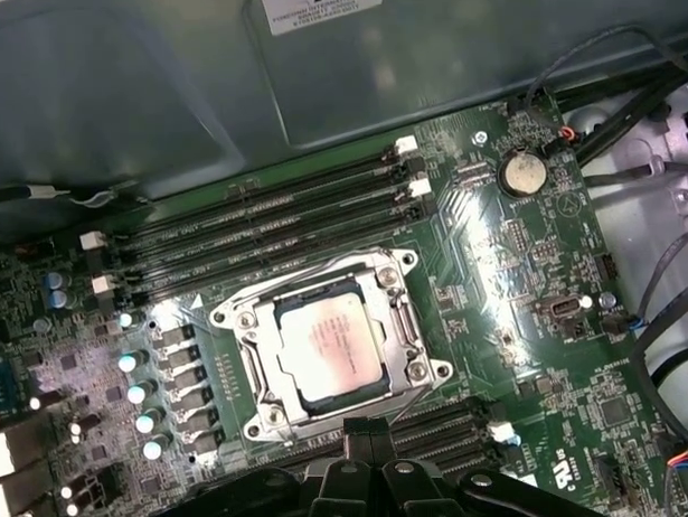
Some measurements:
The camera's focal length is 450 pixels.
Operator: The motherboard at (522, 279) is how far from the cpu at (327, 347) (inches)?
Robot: The distance is about 4.0 inches.
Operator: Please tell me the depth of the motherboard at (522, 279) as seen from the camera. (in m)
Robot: It's about 0.216 meters away.
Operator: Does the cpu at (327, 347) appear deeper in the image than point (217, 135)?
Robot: Yes.
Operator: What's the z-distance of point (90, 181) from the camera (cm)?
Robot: The depth is 17.9 centimeters.
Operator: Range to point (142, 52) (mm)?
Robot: It's about 107 millimeters away.
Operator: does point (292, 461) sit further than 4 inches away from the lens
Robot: Yes.
